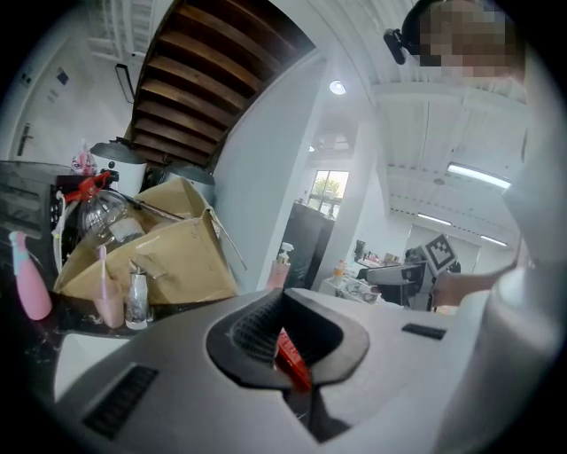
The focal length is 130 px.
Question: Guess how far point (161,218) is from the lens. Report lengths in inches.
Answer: around 16.8 in

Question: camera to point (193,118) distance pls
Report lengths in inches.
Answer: around 48.8 in

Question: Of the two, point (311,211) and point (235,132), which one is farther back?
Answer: point (235,132)

